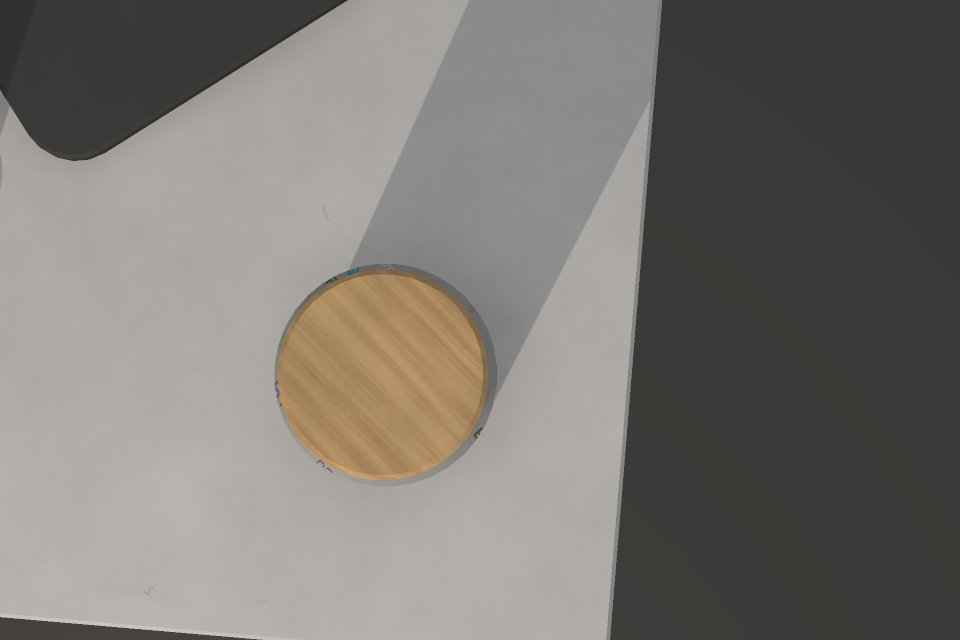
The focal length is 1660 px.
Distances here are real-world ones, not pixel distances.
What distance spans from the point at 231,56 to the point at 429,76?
0.095 metres

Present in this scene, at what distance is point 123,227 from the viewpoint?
79.6cm

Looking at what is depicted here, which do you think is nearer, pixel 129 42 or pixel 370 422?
pixel 370 422

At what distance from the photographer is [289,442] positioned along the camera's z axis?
0.791m

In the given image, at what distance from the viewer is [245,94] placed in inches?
31.43

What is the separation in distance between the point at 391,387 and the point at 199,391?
18.3 centimetres

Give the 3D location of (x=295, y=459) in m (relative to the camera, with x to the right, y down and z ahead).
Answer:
(-0.088, 0.066, 0.791)

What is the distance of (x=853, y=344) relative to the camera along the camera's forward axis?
1.495 metres

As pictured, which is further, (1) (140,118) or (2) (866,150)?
(2) (866,150)

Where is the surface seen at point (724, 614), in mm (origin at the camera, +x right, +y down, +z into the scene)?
(218, 263, 1485)

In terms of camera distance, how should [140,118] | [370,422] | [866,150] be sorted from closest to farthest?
1. [370,422]
2. [140,118]
3. [866,150]

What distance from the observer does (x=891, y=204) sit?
1500 mm

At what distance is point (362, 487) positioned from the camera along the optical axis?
2.593 ft

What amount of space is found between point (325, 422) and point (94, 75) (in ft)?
0.816

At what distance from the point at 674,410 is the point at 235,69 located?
78.3cm

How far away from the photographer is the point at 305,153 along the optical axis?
2.615 feet

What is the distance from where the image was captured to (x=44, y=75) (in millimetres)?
789

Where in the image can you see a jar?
(385,375)
